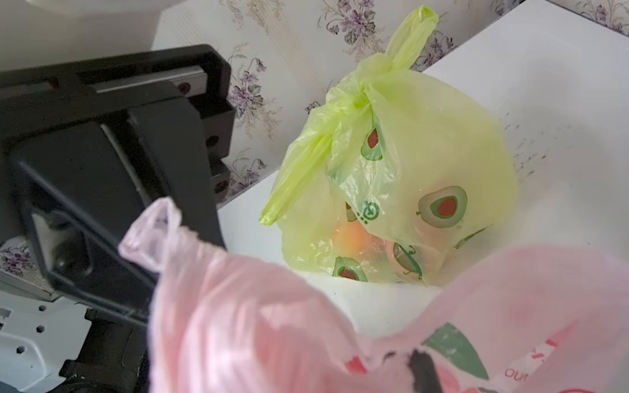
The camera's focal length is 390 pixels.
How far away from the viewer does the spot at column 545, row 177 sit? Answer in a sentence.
I'd say 43.1 centimeters.
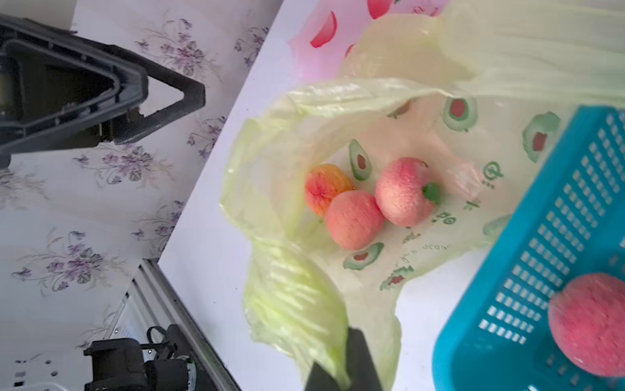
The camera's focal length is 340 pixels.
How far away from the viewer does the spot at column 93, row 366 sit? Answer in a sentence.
I'd say 45.9 centimeters.
